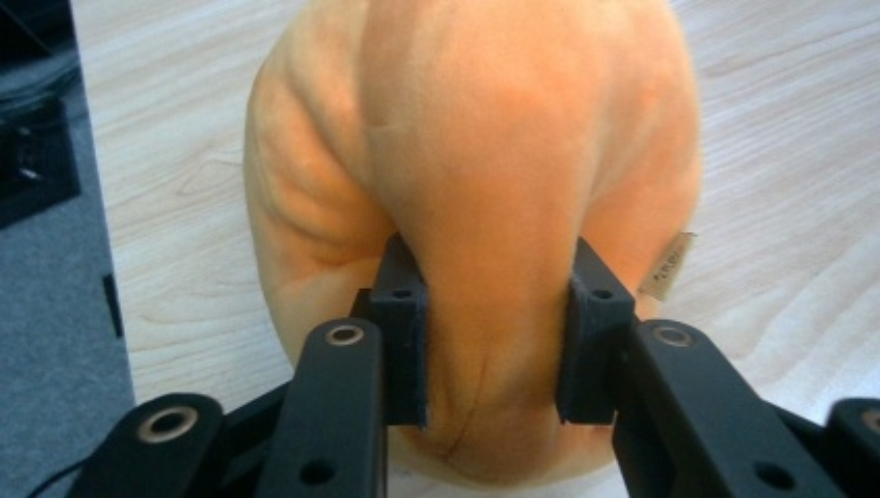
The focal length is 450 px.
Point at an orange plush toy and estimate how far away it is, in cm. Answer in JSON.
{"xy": [488, 156], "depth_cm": 8.3}
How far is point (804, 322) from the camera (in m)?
0.156
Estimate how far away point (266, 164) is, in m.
0.105
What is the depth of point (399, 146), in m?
0.087
